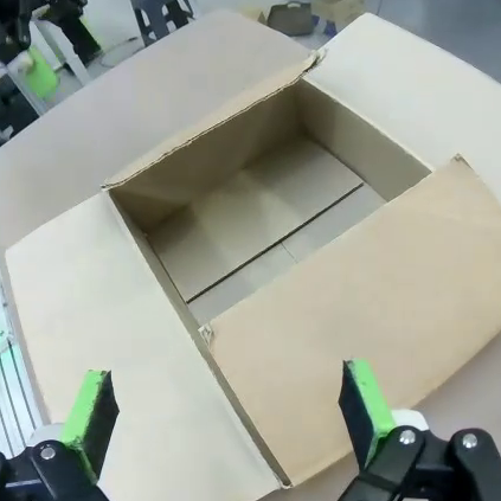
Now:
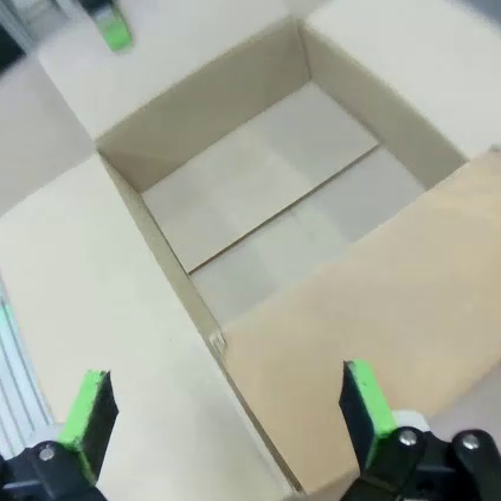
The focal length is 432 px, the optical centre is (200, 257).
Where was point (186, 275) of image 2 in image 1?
[184, 302]
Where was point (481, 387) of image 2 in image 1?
[467, 392]
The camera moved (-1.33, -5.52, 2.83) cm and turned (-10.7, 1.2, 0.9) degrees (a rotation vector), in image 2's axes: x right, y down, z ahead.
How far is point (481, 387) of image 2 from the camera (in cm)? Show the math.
In image 1: (467, 392)
Lens distortion: too large to triangulate
Estimated depth ≈ 28.9 cm
